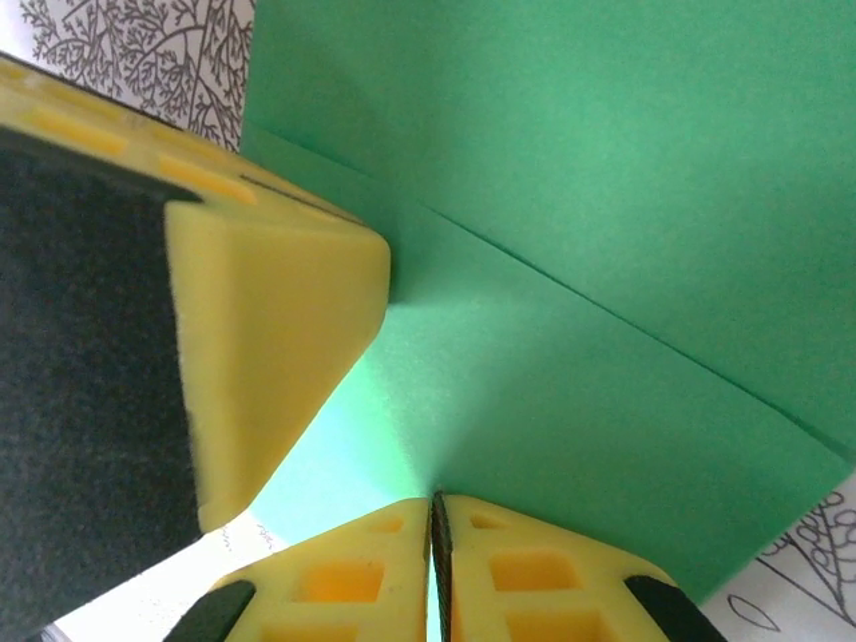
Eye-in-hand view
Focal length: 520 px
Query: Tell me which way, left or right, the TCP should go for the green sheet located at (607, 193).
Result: right
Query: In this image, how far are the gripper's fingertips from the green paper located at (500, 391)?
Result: 1.2 inches
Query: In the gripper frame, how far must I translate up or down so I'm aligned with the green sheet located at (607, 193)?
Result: up: 2.3 inches
